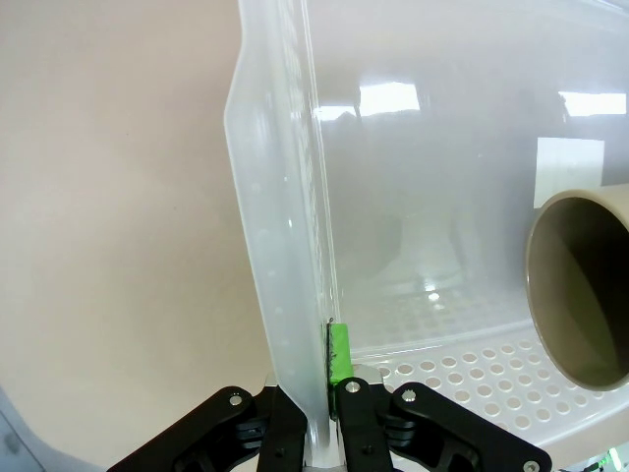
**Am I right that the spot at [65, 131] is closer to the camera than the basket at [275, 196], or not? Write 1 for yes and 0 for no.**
0

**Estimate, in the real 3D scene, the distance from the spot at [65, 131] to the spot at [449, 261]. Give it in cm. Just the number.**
25.9

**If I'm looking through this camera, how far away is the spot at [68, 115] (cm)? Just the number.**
18.4

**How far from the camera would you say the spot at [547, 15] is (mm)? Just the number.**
139

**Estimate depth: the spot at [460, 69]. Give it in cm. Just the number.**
15.8

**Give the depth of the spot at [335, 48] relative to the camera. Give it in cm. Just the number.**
16.0

